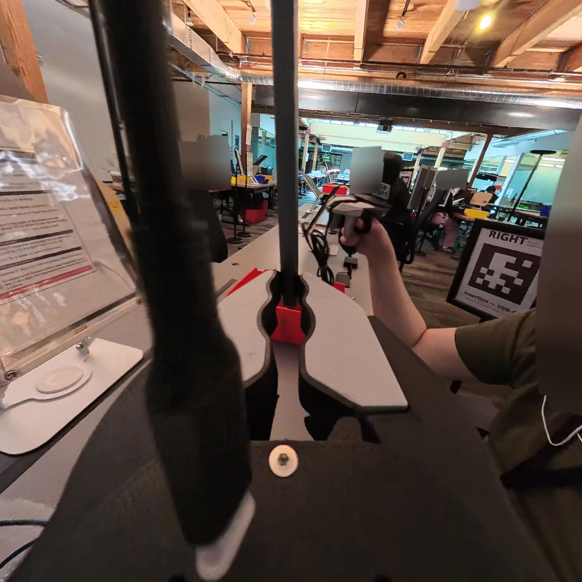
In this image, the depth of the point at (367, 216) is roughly 44.3 cm.
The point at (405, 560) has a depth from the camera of 3.8 cm.
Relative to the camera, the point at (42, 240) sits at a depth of 33.6 cm.
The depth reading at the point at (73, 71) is 386.5 cm.
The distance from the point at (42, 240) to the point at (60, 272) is 4.7 cm.
